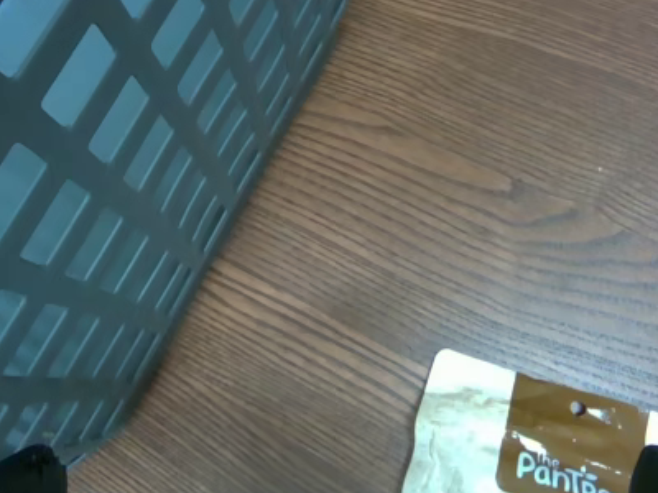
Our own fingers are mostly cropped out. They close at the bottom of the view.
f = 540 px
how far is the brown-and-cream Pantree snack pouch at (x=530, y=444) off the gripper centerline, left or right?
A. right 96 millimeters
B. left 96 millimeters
A.
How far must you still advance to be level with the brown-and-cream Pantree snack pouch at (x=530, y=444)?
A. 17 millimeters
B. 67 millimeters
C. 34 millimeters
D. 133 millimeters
D.
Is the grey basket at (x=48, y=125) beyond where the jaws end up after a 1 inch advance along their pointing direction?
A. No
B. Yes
B.
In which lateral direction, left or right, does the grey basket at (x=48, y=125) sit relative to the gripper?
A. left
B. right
A.
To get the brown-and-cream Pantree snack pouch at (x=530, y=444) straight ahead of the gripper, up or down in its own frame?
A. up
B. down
B.
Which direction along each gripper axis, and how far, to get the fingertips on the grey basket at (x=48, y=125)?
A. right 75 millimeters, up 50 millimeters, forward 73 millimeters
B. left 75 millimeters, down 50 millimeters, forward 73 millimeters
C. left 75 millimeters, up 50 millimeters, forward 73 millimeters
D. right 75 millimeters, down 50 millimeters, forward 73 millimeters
C.
